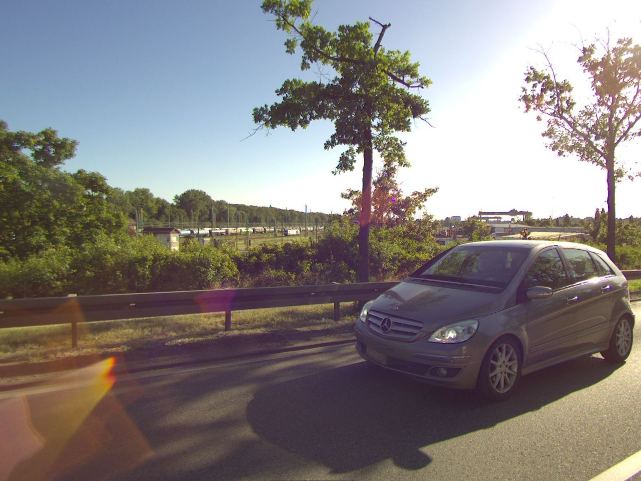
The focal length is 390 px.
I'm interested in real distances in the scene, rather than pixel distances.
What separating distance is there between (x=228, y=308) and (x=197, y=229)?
71863 mm

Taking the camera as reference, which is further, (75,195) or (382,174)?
(382,174)

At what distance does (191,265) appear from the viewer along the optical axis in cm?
950

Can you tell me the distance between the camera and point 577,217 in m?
31.2

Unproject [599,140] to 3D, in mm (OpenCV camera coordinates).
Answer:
(10185, -3497, 14543)

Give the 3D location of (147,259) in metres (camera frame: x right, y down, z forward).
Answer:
(-3.91, 0.42, 8.83)

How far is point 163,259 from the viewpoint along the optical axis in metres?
9.56

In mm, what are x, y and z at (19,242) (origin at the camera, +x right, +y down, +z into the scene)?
(-10574, 61, 13724)

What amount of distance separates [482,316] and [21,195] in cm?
1338

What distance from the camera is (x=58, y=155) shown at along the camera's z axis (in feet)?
46.5

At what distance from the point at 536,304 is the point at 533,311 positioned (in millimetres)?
113

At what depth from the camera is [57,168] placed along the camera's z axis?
1414 cm

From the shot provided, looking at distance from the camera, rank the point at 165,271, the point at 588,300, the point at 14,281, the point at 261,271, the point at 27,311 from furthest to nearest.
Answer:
the point at 261,271
the point at 165,271
the point at 14,281
the point at 588,300
the point at 27,311

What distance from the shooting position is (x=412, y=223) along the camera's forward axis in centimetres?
1588

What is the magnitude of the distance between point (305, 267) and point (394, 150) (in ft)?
14.5

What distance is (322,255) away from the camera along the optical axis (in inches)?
498

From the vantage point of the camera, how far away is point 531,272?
5054 mm

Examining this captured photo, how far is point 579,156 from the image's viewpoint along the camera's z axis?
16476mm

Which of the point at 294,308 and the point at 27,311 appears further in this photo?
the point at 294,308

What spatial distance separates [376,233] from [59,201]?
10852mm

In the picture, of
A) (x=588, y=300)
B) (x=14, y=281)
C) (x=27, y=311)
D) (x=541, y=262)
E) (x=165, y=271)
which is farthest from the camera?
(x=165, y=271)

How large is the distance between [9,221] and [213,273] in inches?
398
